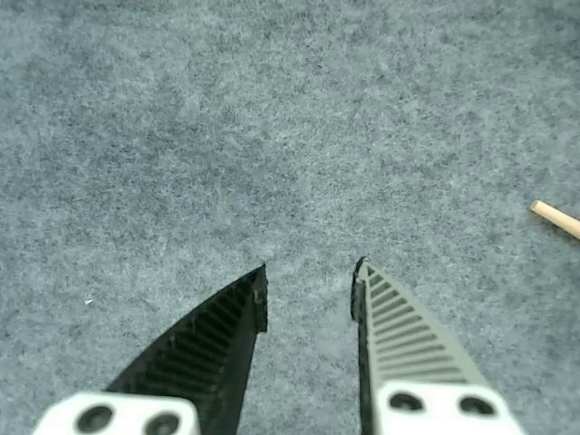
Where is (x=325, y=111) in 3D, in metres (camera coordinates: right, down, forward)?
(0.015, -0.041, 0.161)

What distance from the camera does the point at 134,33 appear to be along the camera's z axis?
0.541 feet

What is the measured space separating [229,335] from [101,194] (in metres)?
0.10

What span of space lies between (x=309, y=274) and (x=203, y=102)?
3.19 inches

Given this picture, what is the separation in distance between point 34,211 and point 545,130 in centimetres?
20.8

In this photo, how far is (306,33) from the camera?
159mm

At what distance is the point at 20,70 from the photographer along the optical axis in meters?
0.17

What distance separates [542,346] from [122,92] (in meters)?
0.20

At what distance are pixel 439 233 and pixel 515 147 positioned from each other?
0.04 metres

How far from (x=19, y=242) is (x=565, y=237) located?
8.77 inches

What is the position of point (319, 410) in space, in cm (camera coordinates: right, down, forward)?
(1.3, 8.0, 16.9)

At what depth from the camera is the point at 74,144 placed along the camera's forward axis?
17.0 cm

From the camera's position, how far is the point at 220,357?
0.312 feet

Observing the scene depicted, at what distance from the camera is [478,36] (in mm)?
154

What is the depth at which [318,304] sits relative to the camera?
0.17m

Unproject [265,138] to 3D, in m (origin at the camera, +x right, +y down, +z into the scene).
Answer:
(-0.009, -0.031, 0.164)

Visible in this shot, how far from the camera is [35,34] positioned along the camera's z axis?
167 millimetres

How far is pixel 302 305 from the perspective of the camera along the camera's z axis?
166mm
